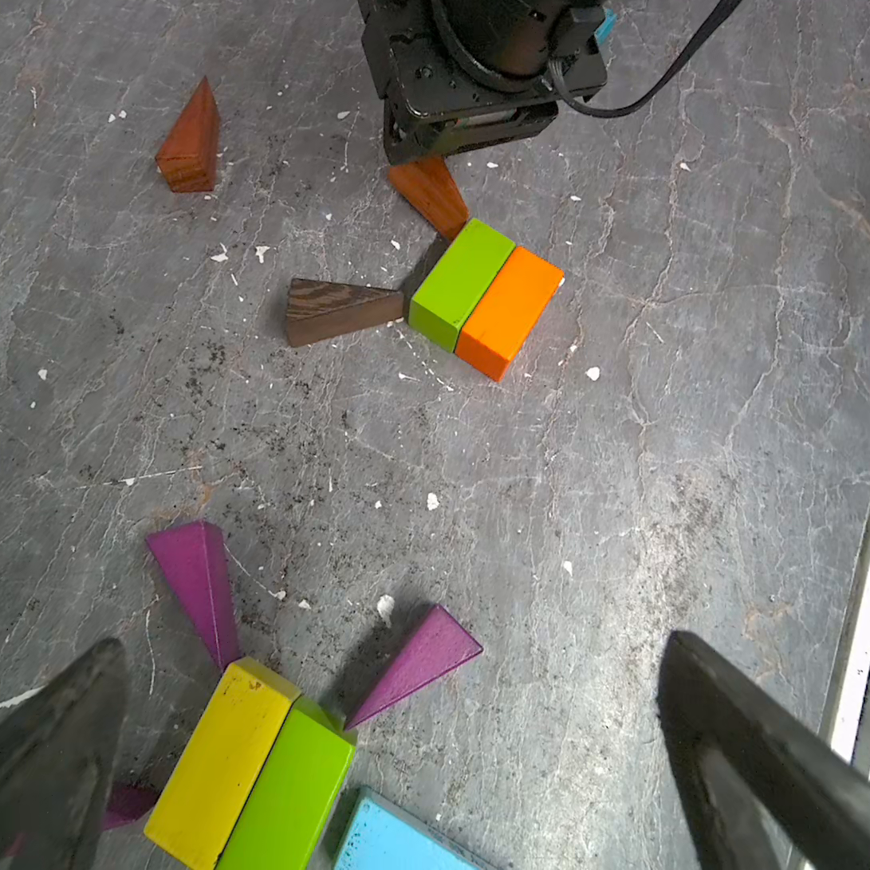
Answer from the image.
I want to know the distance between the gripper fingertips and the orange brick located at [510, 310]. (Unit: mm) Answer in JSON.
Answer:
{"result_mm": 206}
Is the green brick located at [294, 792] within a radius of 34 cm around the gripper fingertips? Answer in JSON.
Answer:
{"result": true}
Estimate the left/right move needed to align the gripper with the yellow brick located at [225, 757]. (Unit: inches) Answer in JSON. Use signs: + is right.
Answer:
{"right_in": -2.6}
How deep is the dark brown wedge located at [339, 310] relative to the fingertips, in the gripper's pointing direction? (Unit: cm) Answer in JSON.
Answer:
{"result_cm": 19.6}
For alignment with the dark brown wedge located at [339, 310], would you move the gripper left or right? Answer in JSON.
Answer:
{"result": "left"}
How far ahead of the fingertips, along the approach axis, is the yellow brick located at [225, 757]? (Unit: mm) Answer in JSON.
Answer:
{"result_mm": 58}
